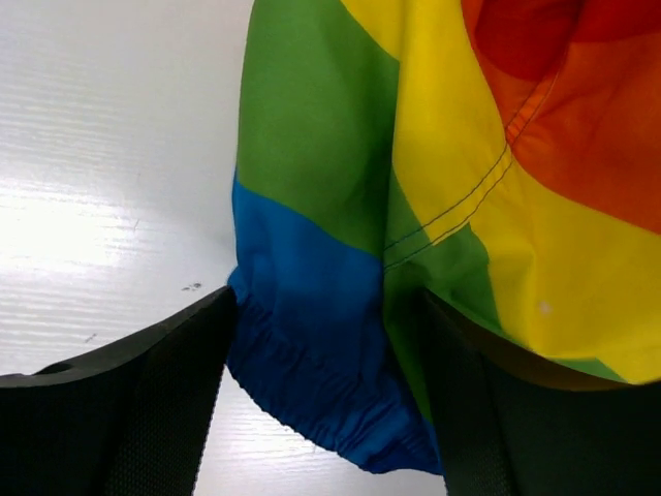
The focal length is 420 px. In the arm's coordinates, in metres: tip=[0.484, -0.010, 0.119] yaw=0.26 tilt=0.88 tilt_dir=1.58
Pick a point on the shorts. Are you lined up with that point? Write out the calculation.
Shorts: pixel (435, 155)
Spot straight below the gripper: (318, 296)
Error right in the picture ≈ 0.043 m
Error up in the picture ≈ 0.052 m
Picture right, in the arm's axes = (cos(yaw), sin(yaw)) = (cos(0.26), sin(0.26)) = (0.966, 0.257)
Picture up, in the arm's axes = (-sin(yaw), cos(yaw)) = (-0.257, 0.966)
Move = error right · picture right + error up · picture up = 0.043 · (0.966, 0.257) + 0.052 · (-0.257, 0.966) = (0.028, 0.061) m
Target = tip + move = (0.484, -0.010) + (0.028, 0.061) = (0.512, 0.051) m
Distance to move = √(0.028² + 0.061²) = 0.067 m
Lined up (within 0.02 m)? 0.067 ≥ 0.02, so no
